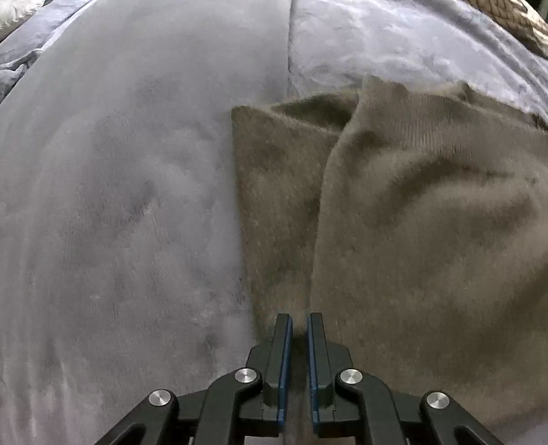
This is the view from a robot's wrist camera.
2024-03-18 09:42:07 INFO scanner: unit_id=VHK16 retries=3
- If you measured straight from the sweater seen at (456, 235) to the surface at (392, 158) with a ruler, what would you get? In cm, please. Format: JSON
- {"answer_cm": 6}
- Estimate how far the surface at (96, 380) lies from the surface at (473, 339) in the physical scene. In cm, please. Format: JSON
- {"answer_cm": 23}
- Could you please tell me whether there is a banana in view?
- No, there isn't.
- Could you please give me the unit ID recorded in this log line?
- VHK16
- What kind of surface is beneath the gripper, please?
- A soft grey fabric cover
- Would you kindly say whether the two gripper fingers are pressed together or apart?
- The two gripper fingers are slightly apart.
